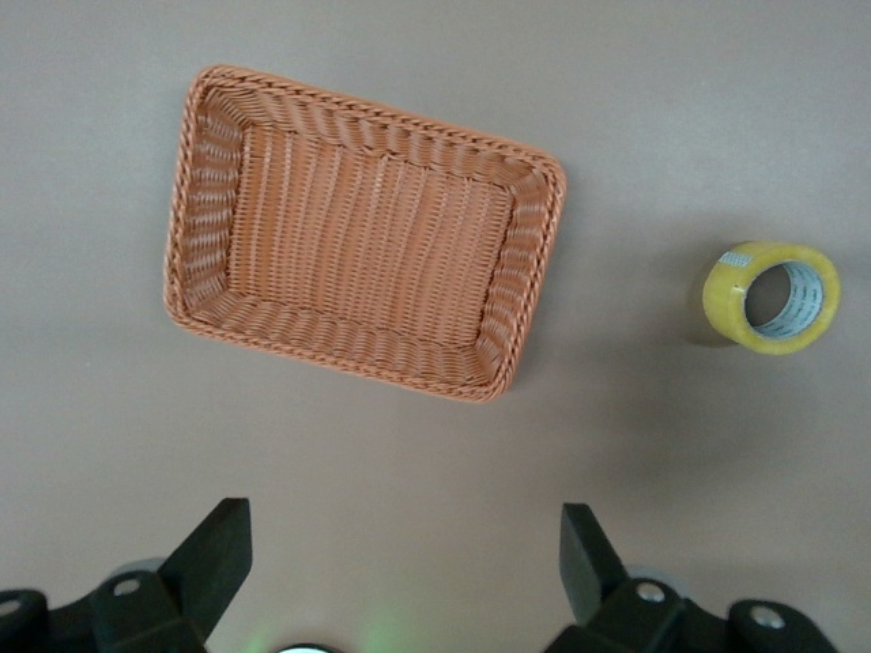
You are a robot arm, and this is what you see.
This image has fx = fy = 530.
[request] Along a one-metre shelf, which could you line up more of, end to end: the tape or the brown basket near [351, 234]?
[reply] the tape
[request] If told to leave out the narrower object, which of the brown basket near [351, 234] or the tape would you keep?
[reply] the brown basket
[request] To slide the tape toward the centre of the photo, which side of it should I push, left or right?
[reply] right
[request] Would the tape appear on the left or right if this photo were shown unmirrored?
[reply] right
